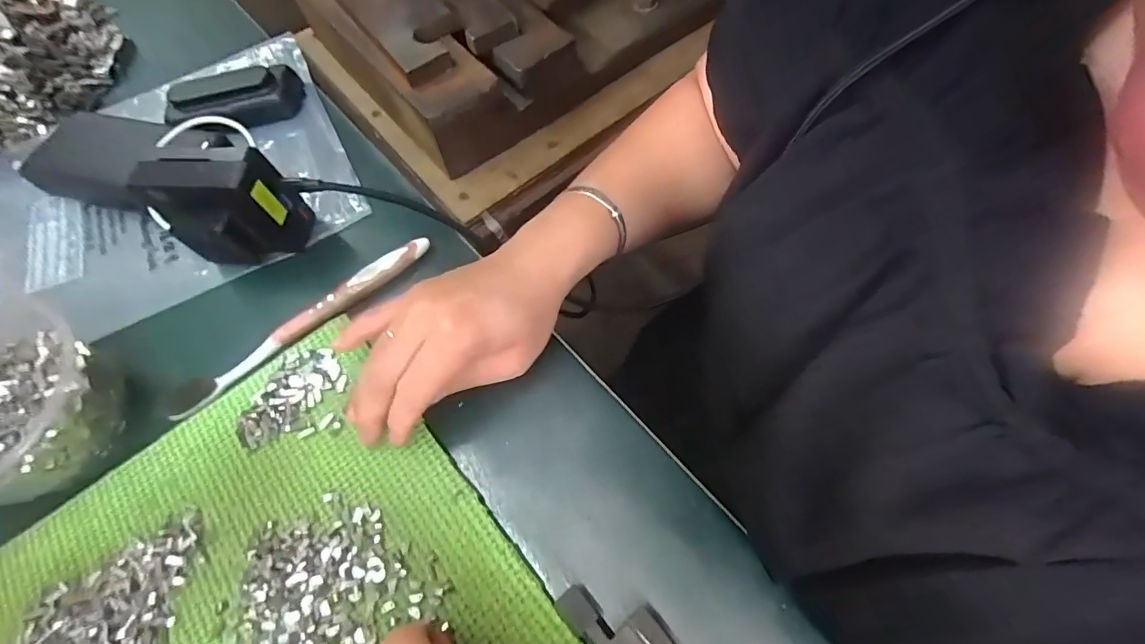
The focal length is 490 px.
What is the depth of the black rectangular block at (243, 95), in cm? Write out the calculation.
Edges: (166, 100), (306, 94)
Actual size across the line of sight: about 11.5 cm
Apparent size = sqrt((306 - 166)^2 + (100 - 94)^2) = 140 px
Depth = focal length * actual size / apparent size = 490 * 11.5 / 140 = 40.2 cm
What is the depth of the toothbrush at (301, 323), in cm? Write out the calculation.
Edges: (167, 412), (431, 242)
Actual size across the line of sight: about 20.0 cm
Apparent size = sqrt((431 - 167)^2 + (412 - 242)^2) = 314 px
Depth = focal length * actual size / apparent size = 490 * 20.0 / 314 = 31.2 cm
